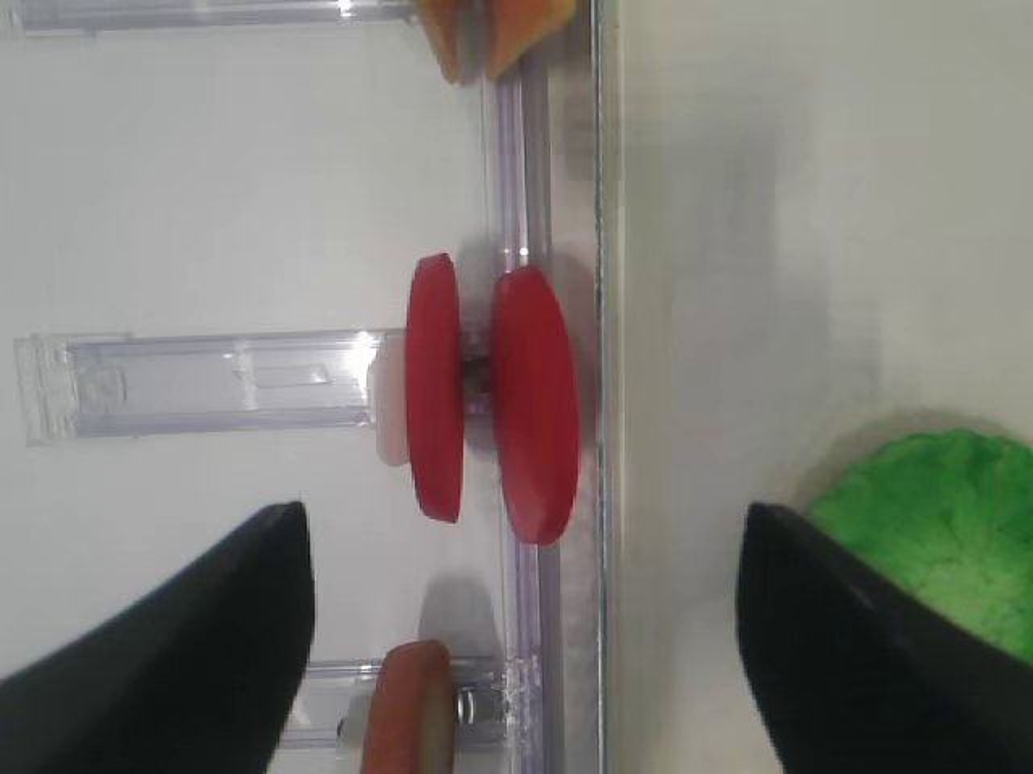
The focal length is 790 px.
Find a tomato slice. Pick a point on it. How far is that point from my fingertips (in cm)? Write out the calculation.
Where the fingertips would meet: at (525, 533), depth ≈ 12.1 cm
Tomato slice: at (533, 362), depth ≈ 20.9 cm
Forward = object depth − fingertip depth = 20.9 − 12.1 = 8.8 cm
Right of the fingertips ≈ 0.3 cm
Down from the fingertips ≈ -2.5 cm
Straight-line distance = √(forward² + right² + down²) = √(8.8² + 0.3² + (-2.5)²) = 9.2 cm
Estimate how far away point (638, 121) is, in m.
0.267
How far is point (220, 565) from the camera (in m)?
0.095
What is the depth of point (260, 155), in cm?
27.3
